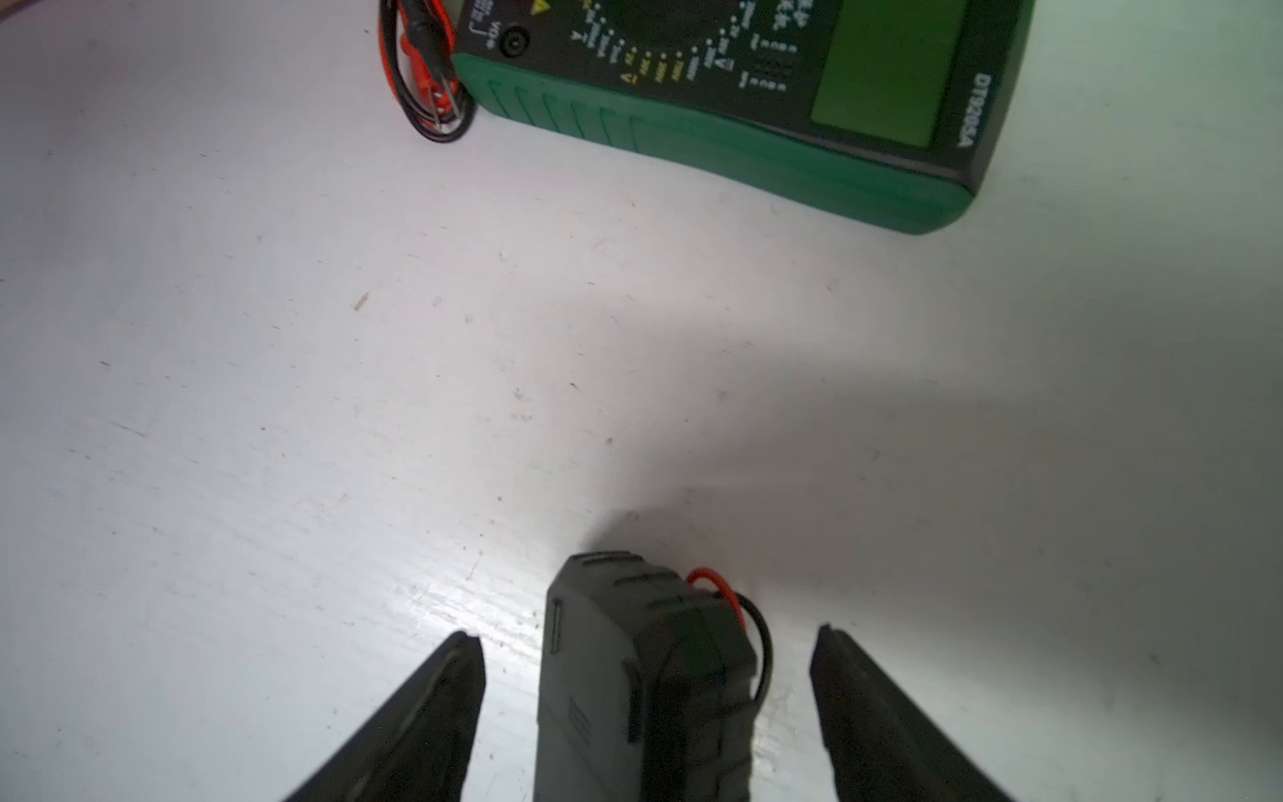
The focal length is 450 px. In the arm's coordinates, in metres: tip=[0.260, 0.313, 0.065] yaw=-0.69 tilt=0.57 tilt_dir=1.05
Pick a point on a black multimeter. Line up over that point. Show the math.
Black multimeter: pixel (645, 680)
Going straight down, the gripper lands at: (646, 654)
Offset right in the image ~ 0.000 m
Offset up in the image ~ -0.004 m
Image right, in the arm's axes = (cos(yaw), sin(yaw)) = (cos(-0.69), sin(-0.69)) = (0.771, -0.637)
Image up, in the arm's axes = (-sin(yaw), cos(yaw)) = (0.637, 0.771)
Move = offset right * image right + offset up * image up = 0.000 * (0.771, -0.637) + (-0.004) * (0.637, 0.771) = (-0.003, -0.003) m
New position = tip + move = (0.260, 0.313) + (-0.003, -0.003) = (0.257, 0.310) m
Distance to move = sqrt((-0.003)**2 + (-0.003)**2) = 0.004 m
Lined up already (within 0.02 m)? 0.004 < 0.02, so yes
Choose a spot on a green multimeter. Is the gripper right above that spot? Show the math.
Green multimeter: pixel (728, 104)
Going straight down, the gripper lands at: (646, 654)
Offset right in the image ~ 0.020 m
Offset up in the image ~ 0.133 m
Image right, in the arm's axes = (cos(yaw), sin(yaw)) = (cos(-0.69), sin(-0.69)) = (0.771, -0.637)
Image up, in the arm's axes = (-sin(yaw), cos(yaw)) = (0.637, 0.771)
Move = offset right * image right + offset up * image up = 0.020 * (0.771, -0.637) + 0.133 * (0.637, 0.771) = (0.100, 0.090) m
New position = tip + move = (0.260, 0.313) + (0.100, 0.090) = (0.360, 0.403) m
Distance to move = sqrt(0.100**2 + 0.090**2) = 0.135 m
Lined up (within 0.02 m)? 0.135 >= 0.02, so no
